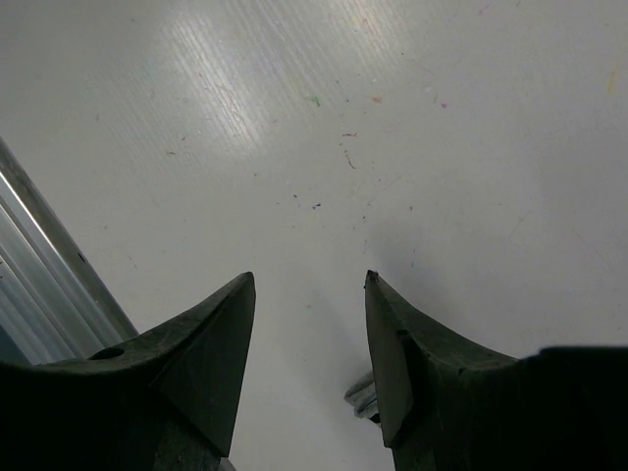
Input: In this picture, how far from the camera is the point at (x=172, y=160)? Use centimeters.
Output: 27.0 centimeters.
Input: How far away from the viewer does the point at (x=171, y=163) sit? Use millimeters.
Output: 271 millimeters.
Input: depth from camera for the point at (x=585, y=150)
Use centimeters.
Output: 23.5 centimeters.
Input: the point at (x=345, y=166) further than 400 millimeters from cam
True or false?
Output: False.
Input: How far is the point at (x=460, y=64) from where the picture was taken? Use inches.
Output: 9.1 inches.
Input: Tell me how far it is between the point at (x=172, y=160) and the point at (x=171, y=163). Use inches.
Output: 0.1 inches.
